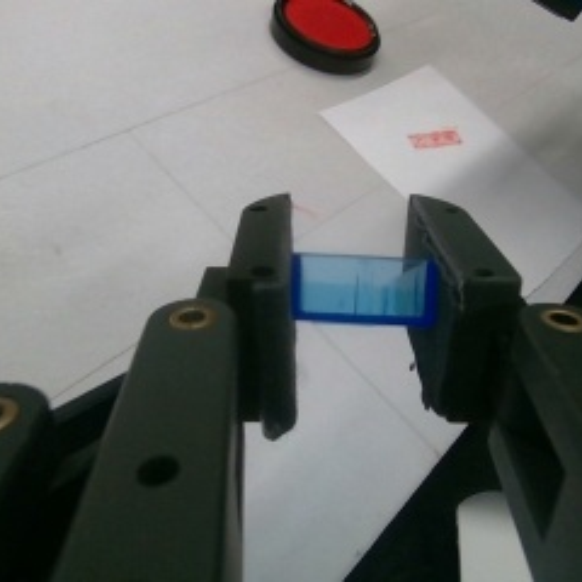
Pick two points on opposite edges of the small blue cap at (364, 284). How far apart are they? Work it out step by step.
True size ≈ 1.3 cm
Edge pixels: (362, 324), (366, 256)
Apparent size = √((366 - 362)² + (324 - 256)²) = 68 px
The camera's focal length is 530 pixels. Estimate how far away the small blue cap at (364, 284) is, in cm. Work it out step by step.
Distance = focal length × true size / apparent size = 530 × 1.3 / 68 = 10.1 cm
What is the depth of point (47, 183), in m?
0.216
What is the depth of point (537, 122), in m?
0.353
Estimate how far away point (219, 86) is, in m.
0.280
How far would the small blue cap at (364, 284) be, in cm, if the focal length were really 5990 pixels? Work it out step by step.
Distance = focal length × true size / apparent size = 5990 × 1.3 / 68 = 114.5 cm
